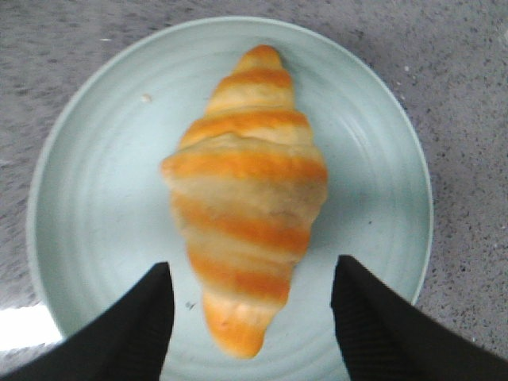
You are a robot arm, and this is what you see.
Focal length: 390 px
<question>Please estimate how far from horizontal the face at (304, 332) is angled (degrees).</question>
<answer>Approximately 20°.</answer>
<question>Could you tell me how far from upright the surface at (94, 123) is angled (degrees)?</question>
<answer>Approximately 40°.</answer>
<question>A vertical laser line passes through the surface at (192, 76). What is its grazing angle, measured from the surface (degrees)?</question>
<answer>Approximately 67°.</answer>
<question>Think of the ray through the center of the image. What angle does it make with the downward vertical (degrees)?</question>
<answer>Approximately 12°.</answer>
